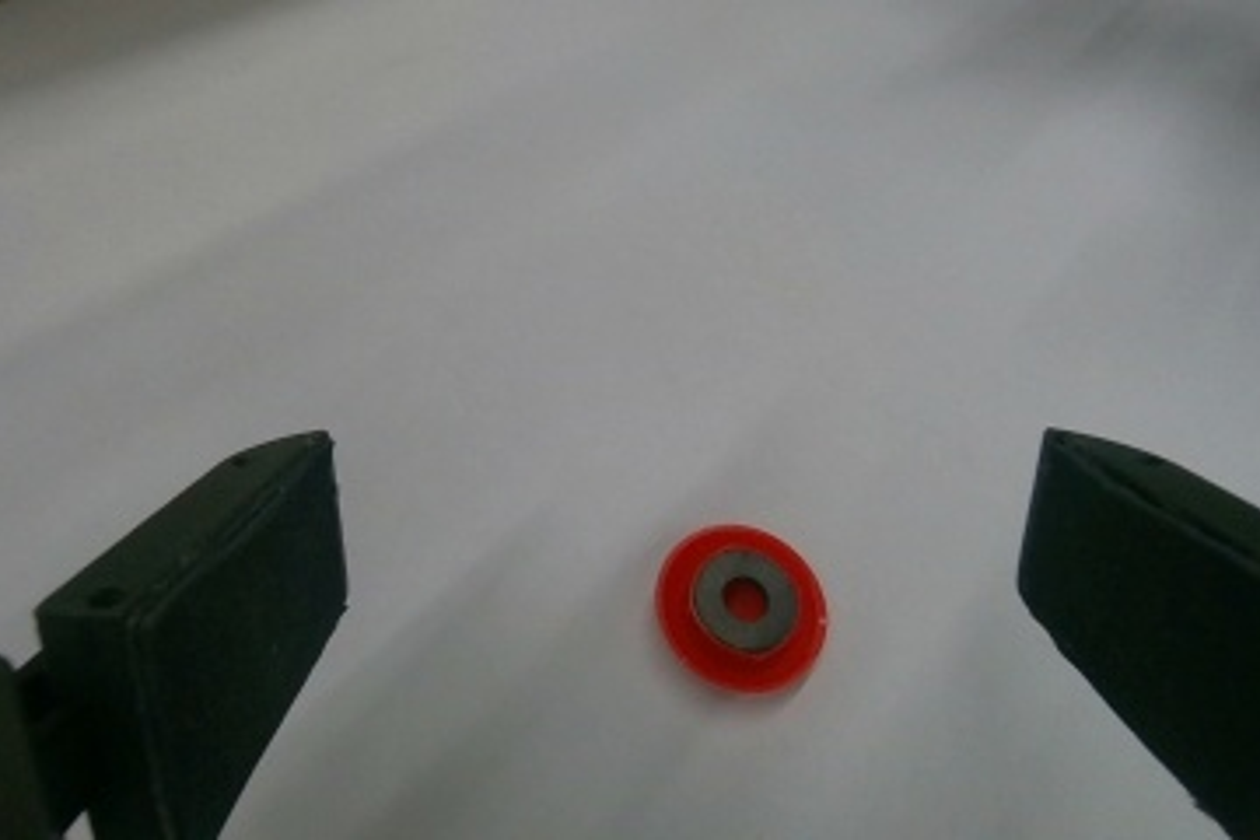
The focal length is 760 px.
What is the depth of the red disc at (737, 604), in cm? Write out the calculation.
Actual span ~ 3.0 cm
Endpoints: (679, 546), (807, 674)
Apparent span = sqrt((807 - 679)**2 + (674 - 546)**2) = 181 px
Distance from the camera = focal length * actual span / apparent span = 760 * 3.0 / 181 = 12.6 cm
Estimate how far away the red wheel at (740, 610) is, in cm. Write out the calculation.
Actual span ~ 2.8 cm
Endpoints: (740, 526), (740, 691)
Apparent span = 691 - 526 = 165 px
Distance from the camera = focal length * actual span / apparent span = 760 * 2.8 / 165 = 12.9 cm
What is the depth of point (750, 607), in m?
0.131
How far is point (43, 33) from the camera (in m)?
0.202
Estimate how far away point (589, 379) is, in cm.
16.0
